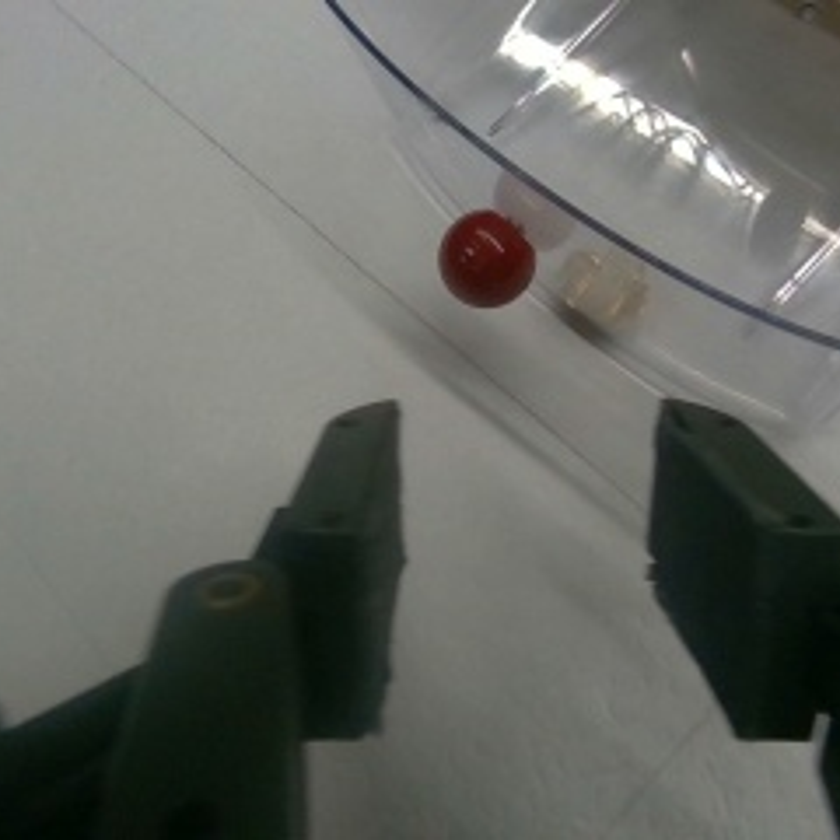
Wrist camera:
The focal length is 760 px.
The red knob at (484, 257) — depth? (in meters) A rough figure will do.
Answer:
0.13 m
